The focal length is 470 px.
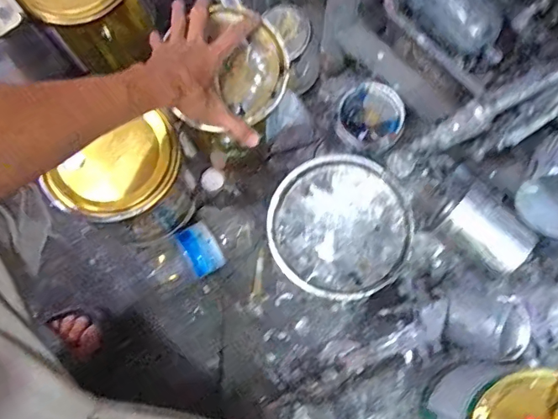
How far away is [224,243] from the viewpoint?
2.290ft

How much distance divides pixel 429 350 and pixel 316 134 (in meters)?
0.36

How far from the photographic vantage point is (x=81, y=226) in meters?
0.72

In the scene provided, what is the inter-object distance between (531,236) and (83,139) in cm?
56.8

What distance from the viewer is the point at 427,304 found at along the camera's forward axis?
639 mm

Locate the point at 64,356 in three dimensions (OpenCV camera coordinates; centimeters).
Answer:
(-30.0, 20.5, 66.0)

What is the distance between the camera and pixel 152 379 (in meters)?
0.67

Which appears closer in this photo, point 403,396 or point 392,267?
point 392,267

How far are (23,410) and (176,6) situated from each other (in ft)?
1.52

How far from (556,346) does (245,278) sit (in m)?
0.44

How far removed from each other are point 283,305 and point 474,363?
0.931 ft

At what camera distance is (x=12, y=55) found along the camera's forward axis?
22.04 inches

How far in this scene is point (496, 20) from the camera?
21.25 inches

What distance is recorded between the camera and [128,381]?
0.66 meters

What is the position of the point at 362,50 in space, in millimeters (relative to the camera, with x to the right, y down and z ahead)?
(116, -220, 654)

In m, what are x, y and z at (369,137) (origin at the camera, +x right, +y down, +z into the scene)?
(0.126, -0.100, 0.657)

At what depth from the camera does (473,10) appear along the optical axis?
53.4cm

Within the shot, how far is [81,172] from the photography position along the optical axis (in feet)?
1.79

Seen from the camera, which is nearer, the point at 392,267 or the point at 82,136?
the point at 82,136

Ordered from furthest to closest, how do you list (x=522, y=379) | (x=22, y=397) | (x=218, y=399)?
(x=218, y=399) → (x=522, y=379) → (x=22, y=397)

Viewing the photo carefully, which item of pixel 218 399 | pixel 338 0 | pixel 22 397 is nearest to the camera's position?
pixel 22 397

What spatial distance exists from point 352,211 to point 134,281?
35.5 cm
